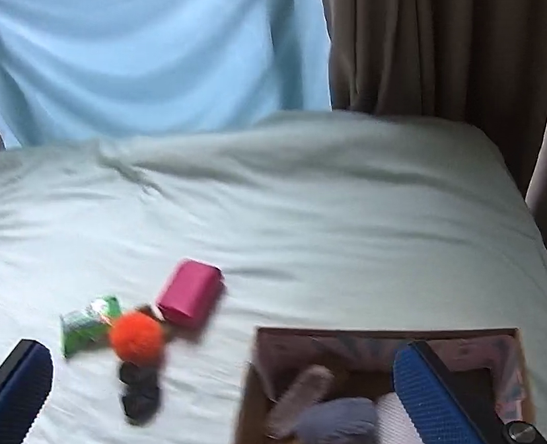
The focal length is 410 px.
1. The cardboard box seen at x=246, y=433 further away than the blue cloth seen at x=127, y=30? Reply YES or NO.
NO.
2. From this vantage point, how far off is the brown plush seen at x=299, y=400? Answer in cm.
The camera is 45.0 centimeters from the brown plush seen at x=299, y=400.
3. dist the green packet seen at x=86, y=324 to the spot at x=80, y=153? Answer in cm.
Just about 55.6 centimeters.
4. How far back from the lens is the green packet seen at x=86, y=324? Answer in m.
It's about 0.553 meters away.
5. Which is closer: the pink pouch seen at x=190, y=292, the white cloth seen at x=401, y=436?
The white cloth, it seems.
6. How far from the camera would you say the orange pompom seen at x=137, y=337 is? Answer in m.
Close to 0.516 meters.
